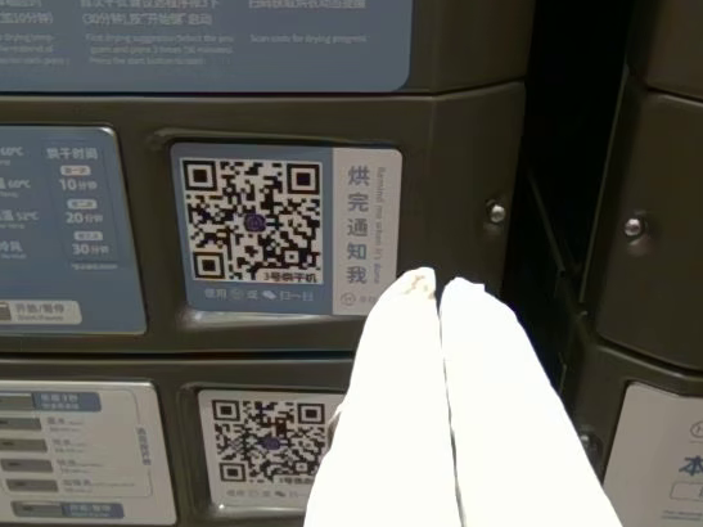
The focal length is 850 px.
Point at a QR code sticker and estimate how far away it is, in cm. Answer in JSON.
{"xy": [253, 199], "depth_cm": 37.7}
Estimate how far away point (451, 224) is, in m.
0.395
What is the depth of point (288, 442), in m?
0.465
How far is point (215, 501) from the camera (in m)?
0.491
